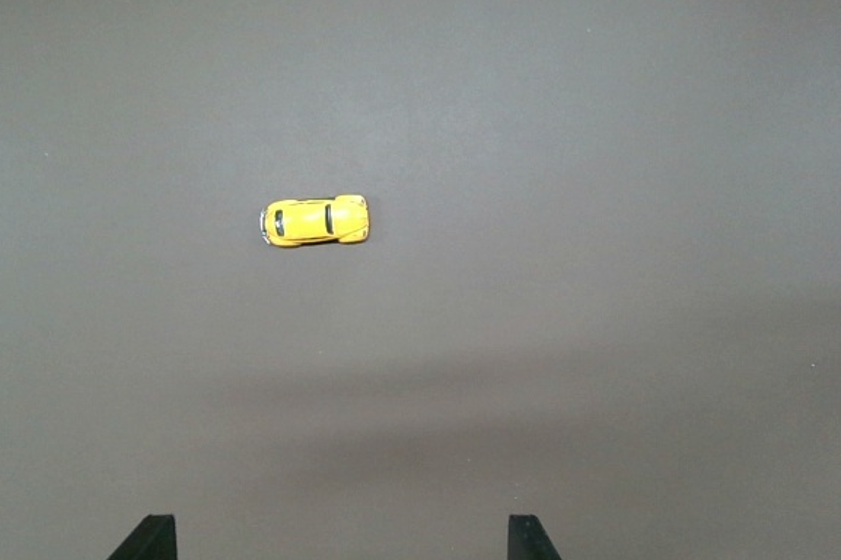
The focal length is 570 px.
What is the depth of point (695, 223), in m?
0.578
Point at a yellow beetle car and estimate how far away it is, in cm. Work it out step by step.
Location: (302, 220)
Edges: (260, 223), (367, 217)
Span in pixels = √((367 − 260)² + (223 − 217)²) = 107 px
Real span ≈ 10.9 cm
Distance = focal length × real span / span in pixels = 570 × 10.9 / 107 = 58.1 cm
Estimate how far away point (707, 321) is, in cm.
59.3
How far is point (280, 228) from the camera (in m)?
0.561
